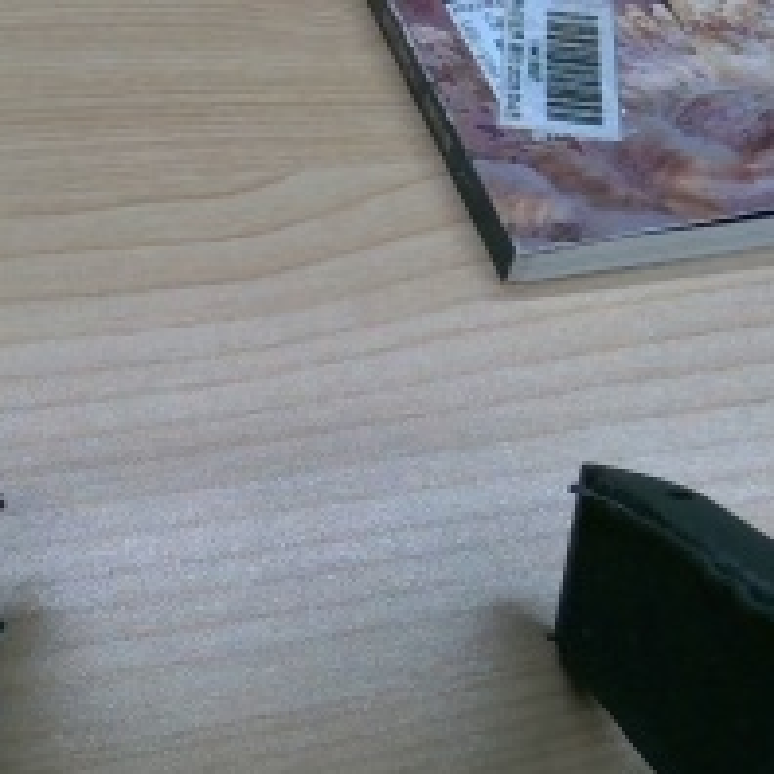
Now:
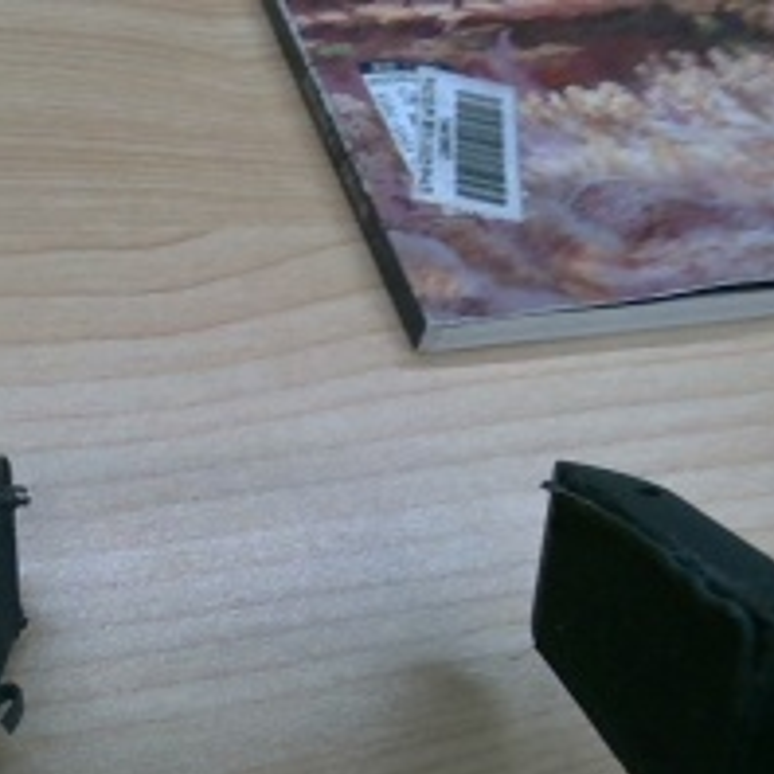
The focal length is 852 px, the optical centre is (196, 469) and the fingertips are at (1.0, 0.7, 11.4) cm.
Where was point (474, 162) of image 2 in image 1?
[567, 82]
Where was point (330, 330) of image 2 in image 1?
[414, 266]
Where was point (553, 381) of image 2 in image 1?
[658, 306]
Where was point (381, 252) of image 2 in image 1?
[466, 183]
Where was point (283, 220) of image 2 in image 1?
[364, 159]
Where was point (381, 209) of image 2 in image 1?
[465, 139]
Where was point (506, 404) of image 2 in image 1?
[605, 332]
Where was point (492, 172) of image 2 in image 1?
[587, 92]
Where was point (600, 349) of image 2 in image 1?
[711, 271]
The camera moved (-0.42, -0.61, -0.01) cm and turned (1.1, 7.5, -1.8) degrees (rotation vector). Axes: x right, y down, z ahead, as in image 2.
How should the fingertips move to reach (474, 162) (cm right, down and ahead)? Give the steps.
In image 1: (567, 82)
Lens distortion: small
Without the rotation = (567, 82) rotated by (-1.1, -7.5, 1.8) degrees = (449, 129)
Parallax in y = 129 − 162 = -33 px
Pixels from centre = 129 − 469 = -340 px
Depth = (focal length × move down − pixels from centre × move ahead) ÷ parallax = (852 × (-0.61) − (-340) × (-0.01)) ÷ (-33) = (-519.72 − 3.4) ÷ (-33) = -523.12 ÷ (-33) = 15.9 cm
Right of the camera = (x − centre x) × depth ÷ focal length = (474 − 196) × 15.9 ÷ 852 = 5.2 cm
Down from the camera = (y − centre y) × depth ÷ focal length = (162 − 469) × 15.9 ÷ 852 = -5.7 cm
Offset = (right, down, depth) − fingertips = (5.2, -5.7, 15.9) − (1.0, 0.7, 11.4) = (4.2, -6.4, 4.5) cm
Between the fingers? no
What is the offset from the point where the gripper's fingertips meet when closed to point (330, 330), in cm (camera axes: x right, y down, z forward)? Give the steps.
In image 1: (414, 266)
Lens distortion: small
Without the rotation = (414, 266) rotated by (-1.1, -7.5, 1.8) degrees = (304, 293)
Parallax in y = 293 − 330 = -37 px
Pixels from centre = 293 − 469 = -176 px
Depth = (focal length × move down − pixels from centre × move ahead) ÷ parallax = (852 × (-0.61) − (-176) × (-0.01)) ÷ (-37) = (-519.72 − 1.76) ÷ (-37) = -521.48 ÷ (-37) = 14.1 cm
Right of the camera = (x − centre x) × depth ÷ focal length = (330 − 196) × 14.1 ÷ 852 = 2.2 cm
Down from the camera = (y − centre y) × depth ÷ focal length = (330 − 469) × 14.1 ÷ 852 = -2.3 cm
Offset = (right, down, depth) − fingertips = (2.2, -2.3, 14.1) − (1.0, 0.7, 11.4) = (1.2, -3.0, 2.7) cm
Between the fingers? no
